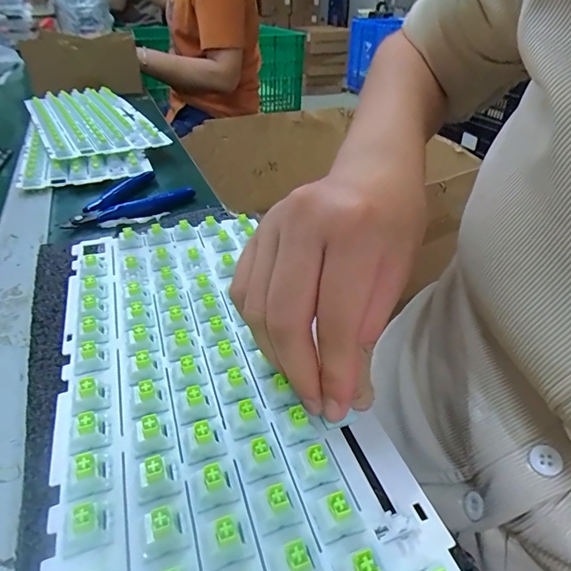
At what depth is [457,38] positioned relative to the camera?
0.26 m

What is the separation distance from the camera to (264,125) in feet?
3.86

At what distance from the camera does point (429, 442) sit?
237 millimetres

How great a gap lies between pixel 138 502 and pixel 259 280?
0.09m

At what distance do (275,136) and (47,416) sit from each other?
114.1 cm

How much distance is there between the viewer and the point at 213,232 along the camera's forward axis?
293 millimetres

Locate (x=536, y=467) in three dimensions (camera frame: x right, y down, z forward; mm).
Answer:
(112, 81, 184)

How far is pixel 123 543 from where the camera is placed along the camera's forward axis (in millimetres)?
134

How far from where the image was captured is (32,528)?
0.474ft

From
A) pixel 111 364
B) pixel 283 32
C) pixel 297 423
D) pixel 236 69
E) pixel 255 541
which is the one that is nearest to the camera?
pixel 255 541

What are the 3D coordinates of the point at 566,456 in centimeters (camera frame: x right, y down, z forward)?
(12.2, 7.4, 17.8)

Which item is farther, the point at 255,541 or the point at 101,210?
the point at 101,210

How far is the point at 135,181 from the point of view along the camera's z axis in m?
0.41

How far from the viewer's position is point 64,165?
42.3 centimetres

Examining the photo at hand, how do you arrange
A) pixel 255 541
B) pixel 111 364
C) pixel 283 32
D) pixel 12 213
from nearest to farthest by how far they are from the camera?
pixel 255 541
pixel 111 364
pixel 12 213
pixel 283 32

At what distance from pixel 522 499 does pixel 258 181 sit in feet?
3.64

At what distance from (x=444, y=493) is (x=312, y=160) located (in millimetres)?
1185

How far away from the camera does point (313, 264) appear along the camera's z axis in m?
0.15

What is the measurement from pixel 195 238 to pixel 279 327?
0.519 ft

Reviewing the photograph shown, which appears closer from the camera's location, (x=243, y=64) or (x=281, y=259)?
(x=281, y=259)

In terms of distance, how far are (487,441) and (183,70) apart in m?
1.07

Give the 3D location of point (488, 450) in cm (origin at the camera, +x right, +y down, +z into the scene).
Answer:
(9.7, 7.9, 19.6)
